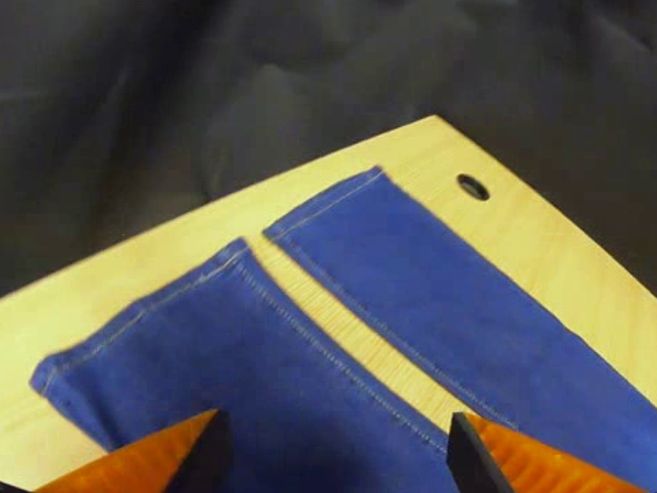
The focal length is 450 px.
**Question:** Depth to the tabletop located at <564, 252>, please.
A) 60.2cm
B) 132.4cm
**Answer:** A) 60.2cm

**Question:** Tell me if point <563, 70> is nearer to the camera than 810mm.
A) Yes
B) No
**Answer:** A) Yes

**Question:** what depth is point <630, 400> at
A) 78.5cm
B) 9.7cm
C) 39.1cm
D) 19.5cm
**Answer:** C) 39.1cm

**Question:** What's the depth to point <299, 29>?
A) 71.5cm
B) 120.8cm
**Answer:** A) 71.5cm

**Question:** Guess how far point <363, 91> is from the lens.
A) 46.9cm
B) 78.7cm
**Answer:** B) 78.7cm

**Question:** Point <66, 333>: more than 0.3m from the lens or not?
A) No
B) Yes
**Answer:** A) No

